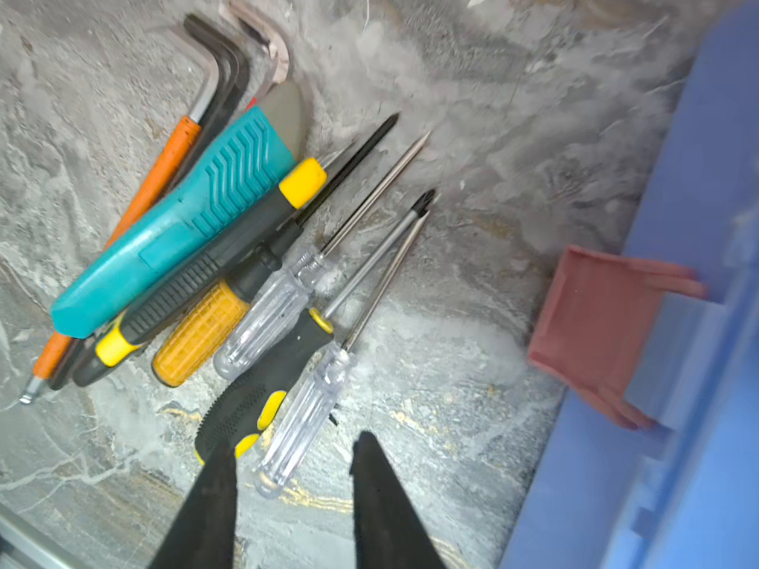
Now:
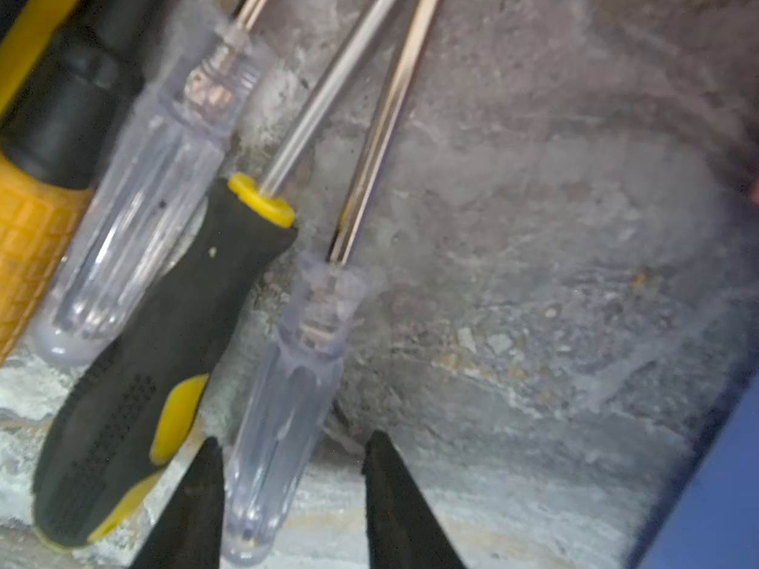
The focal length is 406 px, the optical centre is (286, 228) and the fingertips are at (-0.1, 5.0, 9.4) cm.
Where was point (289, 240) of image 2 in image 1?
[330, 338]
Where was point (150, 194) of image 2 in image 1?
[278, 310]
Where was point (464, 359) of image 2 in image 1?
[407, 416]
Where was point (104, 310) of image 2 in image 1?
[245, 358]
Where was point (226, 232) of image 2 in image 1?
[305, 330]
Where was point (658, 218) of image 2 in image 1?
[496, 361]
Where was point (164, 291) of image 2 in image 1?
[274, 351]
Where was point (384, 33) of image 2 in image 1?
[379, 262]
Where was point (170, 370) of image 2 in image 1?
[273, 383]
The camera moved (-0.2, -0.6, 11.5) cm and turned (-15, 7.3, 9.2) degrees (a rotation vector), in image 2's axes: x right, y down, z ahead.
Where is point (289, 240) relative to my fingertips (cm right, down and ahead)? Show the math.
Match in image 1: (330, 338)
Lens distortion: small, but non-square pixels can throw off triangulation
Estimated depth ~ 7.8 cm
Right of the camera = (x - centre x) * depth / focal length = (289 - 286) * 7.8 / 406 = 0.1 cm
Down from the camera = (y - centre y) * depth / focal length = (240 - 228) * 7.8 / 406 = 0.2 cm
Offset = (right, down, depth) - fingertips = (0.1, 0.2, 7.8) - (-0.1, 5.0, 9.4) = (0.2, -4.8, -1.6) cm
Would closing now pinch that exact spot? no
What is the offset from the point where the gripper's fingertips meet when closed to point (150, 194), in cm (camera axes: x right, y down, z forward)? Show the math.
Match in image 1: (278, 310)
Lens distortion: small, but non-square pixels can throw off triangulation
Estimated depth ~ 8.2 cm
Right of the camera = (x - centre x) * depth / focal length = (150 - 286) * 8.2 / 406 = -2.7 cm
Down from the camera = (y - centre y) * depth / focal length = (194 - 228) * 8.2 / 406 = -0.7 cm
Offset = (right, down, depth) - fingertips = (-2.7, -0.7, 8.2) - (-0.1, 5.0, 9.4) = (-2.6, -5.7, -1.2) cm
Would closing now pinch that exact spot? no
